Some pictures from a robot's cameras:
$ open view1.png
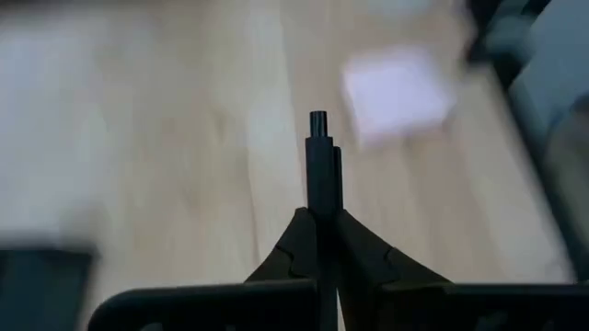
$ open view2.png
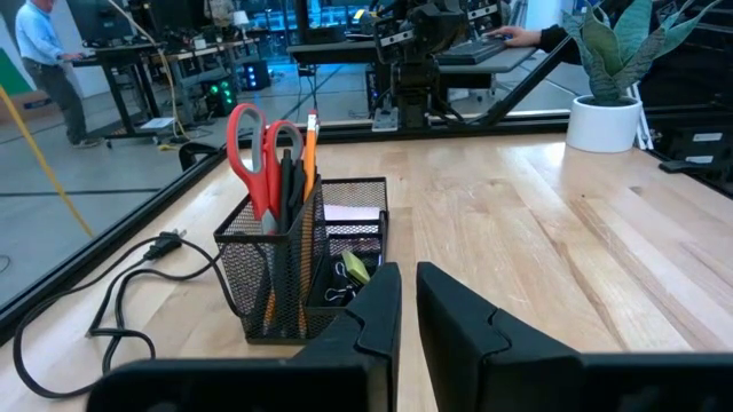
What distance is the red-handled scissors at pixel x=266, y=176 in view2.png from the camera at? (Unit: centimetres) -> 29.1 cm
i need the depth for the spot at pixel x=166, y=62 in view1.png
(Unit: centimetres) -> 31.5 cm
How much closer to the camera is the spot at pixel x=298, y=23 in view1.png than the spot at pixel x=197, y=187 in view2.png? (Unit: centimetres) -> 27.3 cm
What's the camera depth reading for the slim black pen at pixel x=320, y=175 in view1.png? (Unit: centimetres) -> 9.9 cm
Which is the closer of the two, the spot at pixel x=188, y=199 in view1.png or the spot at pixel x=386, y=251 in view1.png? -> the spot at pixel x=386, y=251 in view1.png
